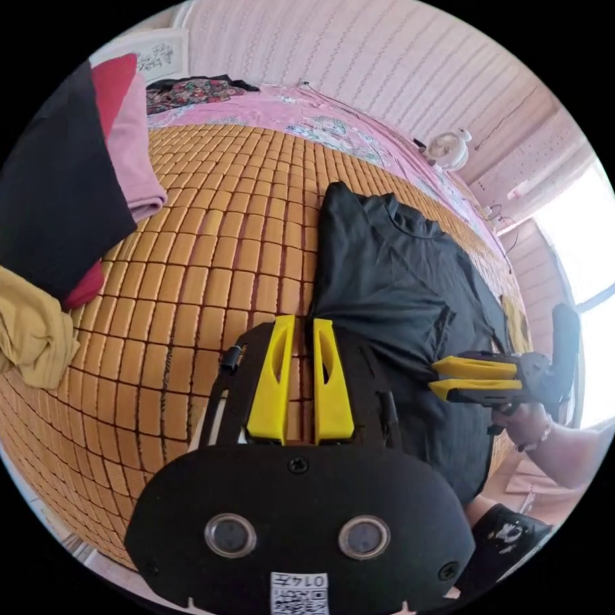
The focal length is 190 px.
- So how far away from us is the point at (156, 306) in this picture? Answer in a sentence.
- The camera is 14 cm from the point at (156, 306).
- So how far away from us is the point at (366, 388) in this picture? Answer in a sentence.
- The camera is 7 cm from the point at (366, 388).
- So how far away from us is the point at (335, 309) in this picture? Answer in a sentence.
- The camera is 19 cm from the point at (335, 309).
- So how far away from us is the point at (231, 189) in this picture? Answer in a sentence.
- The camera is 21 cm from the point at (231, 189).
- So how far away from us is the point at (161, 320) in this picture? Answer in a sentence.
- The camera is 13 cm from the point at (161, 320).
- So how far away from us is the point at (306, 160) in this picture? Answer in a sentence.
- The camera is 28 cm from the point at (306, 160).
